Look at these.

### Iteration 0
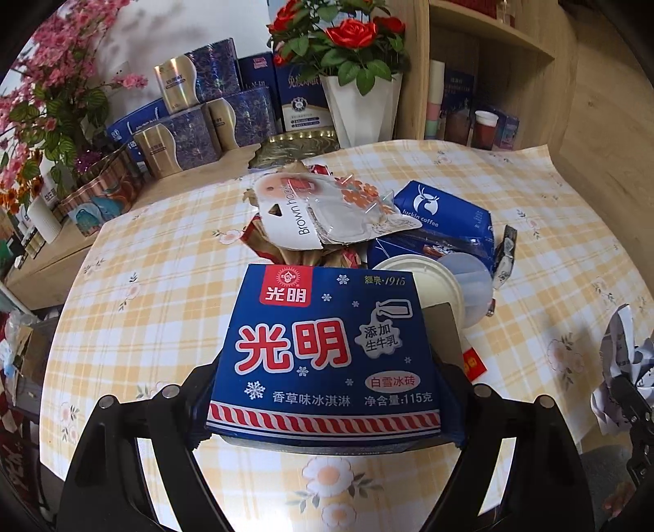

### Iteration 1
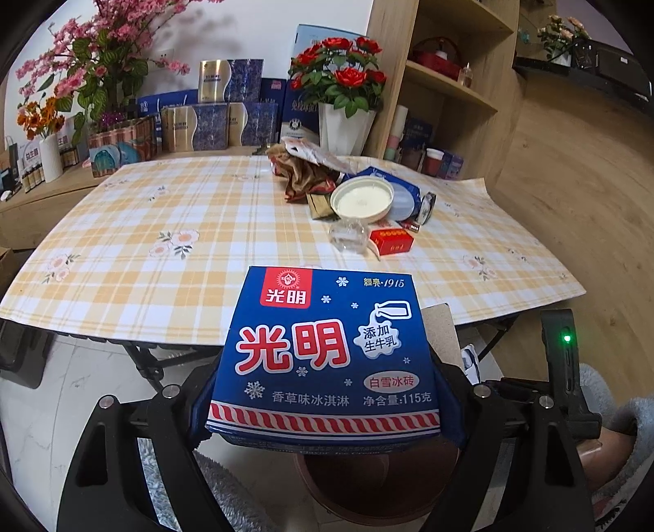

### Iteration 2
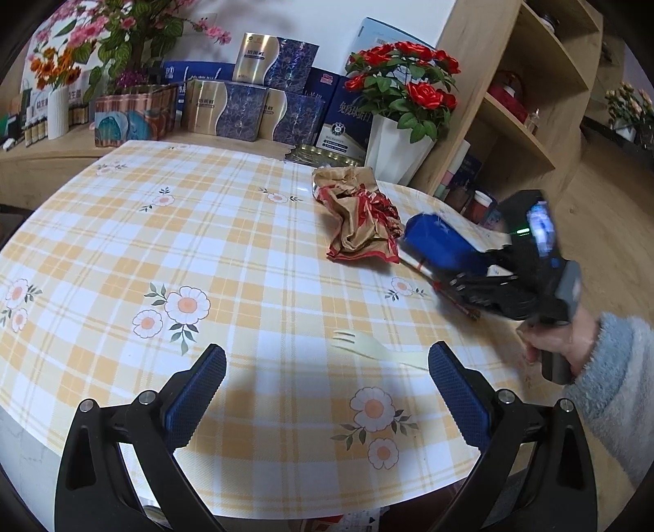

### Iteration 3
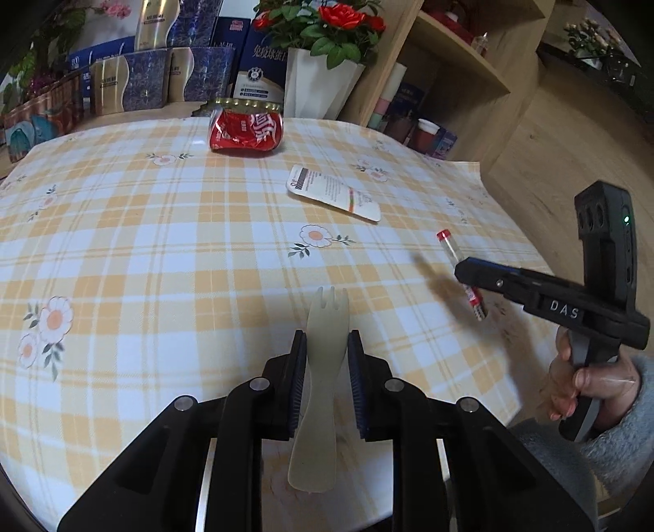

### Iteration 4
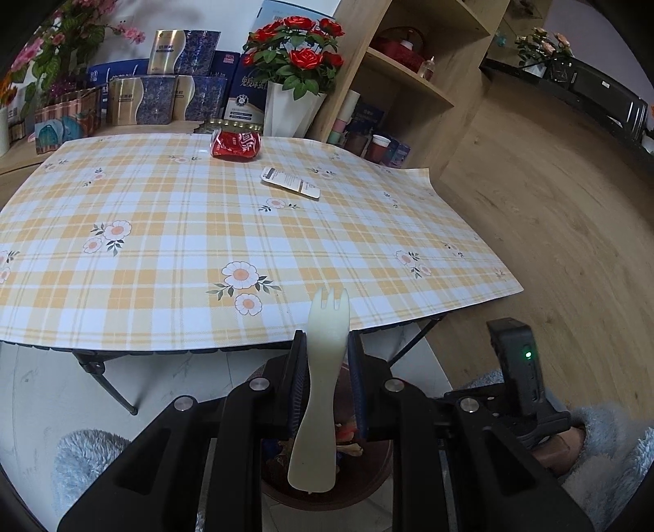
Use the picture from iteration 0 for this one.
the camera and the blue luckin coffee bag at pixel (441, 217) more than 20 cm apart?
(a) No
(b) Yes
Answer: b
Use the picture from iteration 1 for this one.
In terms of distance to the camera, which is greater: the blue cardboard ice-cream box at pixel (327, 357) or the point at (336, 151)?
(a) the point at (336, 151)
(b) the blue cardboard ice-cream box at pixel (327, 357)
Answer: a
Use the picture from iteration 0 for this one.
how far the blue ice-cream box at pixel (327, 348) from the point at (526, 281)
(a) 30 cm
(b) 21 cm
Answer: a
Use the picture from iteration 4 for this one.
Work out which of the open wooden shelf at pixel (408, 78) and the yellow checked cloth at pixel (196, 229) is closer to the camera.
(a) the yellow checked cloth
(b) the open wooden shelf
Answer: a
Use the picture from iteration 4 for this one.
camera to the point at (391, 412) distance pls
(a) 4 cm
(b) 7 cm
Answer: b
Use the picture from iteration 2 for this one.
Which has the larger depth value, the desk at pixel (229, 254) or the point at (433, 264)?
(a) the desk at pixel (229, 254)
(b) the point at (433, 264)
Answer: b
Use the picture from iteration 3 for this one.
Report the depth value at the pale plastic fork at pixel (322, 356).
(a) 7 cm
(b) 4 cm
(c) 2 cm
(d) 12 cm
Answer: d
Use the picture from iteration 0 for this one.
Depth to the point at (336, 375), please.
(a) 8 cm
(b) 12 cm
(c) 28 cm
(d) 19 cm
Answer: a
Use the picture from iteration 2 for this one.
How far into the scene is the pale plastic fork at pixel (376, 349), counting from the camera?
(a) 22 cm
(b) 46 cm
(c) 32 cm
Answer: a
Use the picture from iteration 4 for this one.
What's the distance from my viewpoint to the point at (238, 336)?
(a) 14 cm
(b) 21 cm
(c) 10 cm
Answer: b
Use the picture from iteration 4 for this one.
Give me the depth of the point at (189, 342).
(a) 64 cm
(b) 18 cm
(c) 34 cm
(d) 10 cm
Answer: b
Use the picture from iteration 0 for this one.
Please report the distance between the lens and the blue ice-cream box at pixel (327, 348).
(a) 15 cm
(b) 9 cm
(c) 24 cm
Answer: b
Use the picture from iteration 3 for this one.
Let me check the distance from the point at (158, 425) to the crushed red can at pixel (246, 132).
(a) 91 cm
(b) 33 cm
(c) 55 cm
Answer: b
